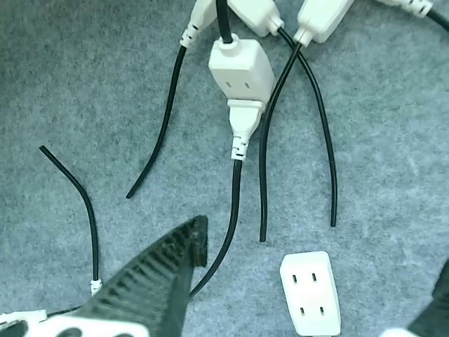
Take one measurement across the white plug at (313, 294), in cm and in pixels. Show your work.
True size ≈ 3.1 cm
Edge pixels: (287, 300), (336, 289)
Size in pixels = sqrt((336 - 287)^2 + (300 - 289)^2) = 50 px
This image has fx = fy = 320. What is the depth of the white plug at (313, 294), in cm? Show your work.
Depth = focal length * true size / size in pixels = 320 * 3.1 / 50 = 19.8 cm
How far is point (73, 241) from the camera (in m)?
0.289
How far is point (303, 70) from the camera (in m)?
0.204
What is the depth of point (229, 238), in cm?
21.0
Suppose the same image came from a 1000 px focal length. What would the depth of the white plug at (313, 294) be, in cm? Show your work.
Depth = focal length * true size / size in pixels = 1000 * 3.1 / 50 = 62.0 cm
